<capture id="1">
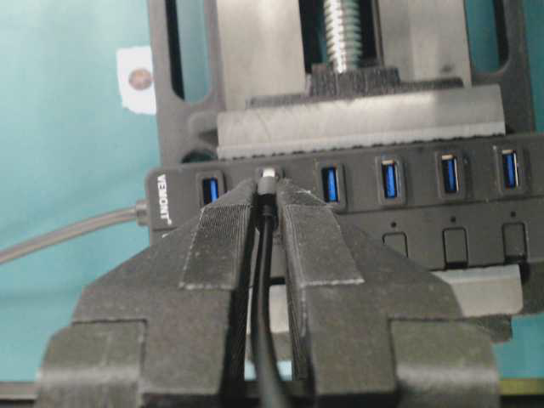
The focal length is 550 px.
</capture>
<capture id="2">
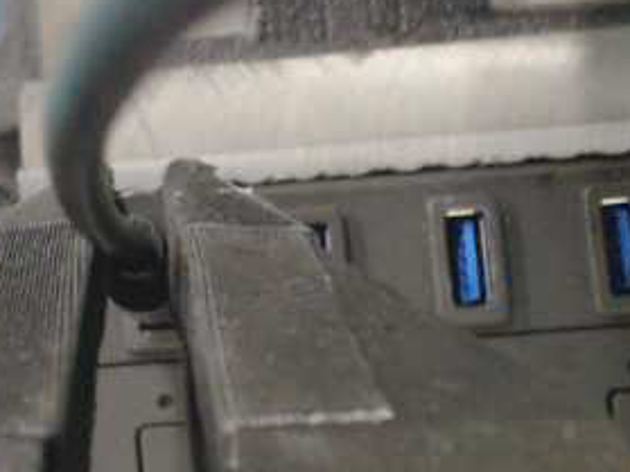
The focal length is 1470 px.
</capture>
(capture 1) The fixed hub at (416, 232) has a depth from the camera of 191 mm.
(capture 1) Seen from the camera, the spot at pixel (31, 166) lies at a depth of 249 mm.
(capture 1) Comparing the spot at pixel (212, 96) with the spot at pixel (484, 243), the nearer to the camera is the spot at pixel (484, 243).
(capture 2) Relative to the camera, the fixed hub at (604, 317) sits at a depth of 199 mm.
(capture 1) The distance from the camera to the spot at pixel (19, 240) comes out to 249 mm.
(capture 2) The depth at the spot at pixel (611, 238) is 200 mm.
